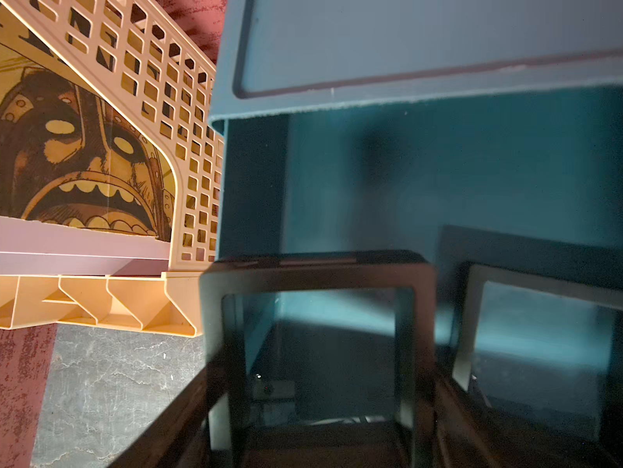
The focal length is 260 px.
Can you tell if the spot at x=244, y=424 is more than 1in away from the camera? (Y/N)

Y.

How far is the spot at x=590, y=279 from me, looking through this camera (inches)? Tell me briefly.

4.5in from the camera.

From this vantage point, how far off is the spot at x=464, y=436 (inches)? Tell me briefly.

The depth is 2.3in.

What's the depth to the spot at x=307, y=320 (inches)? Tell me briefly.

About 6.3in from the camera.

